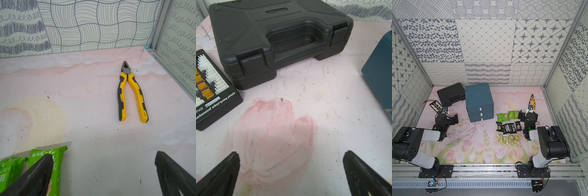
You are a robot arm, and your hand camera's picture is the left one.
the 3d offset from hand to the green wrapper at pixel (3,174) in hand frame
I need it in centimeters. 11.6 cm left, 4.5 cm down, 1.2 cm forward
